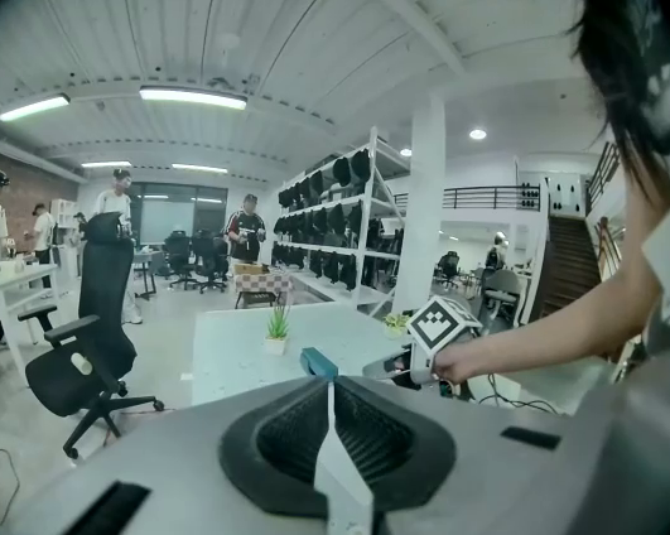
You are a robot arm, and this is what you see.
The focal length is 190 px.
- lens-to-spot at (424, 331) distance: 0.25 m
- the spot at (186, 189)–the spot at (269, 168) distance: 2.29 m
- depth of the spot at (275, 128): 2.72 m
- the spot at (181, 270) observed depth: 3.16 m
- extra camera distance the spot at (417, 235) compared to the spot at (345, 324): 0.90 m
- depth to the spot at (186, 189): 4.02 m
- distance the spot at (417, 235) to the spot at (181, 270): 4.10 m
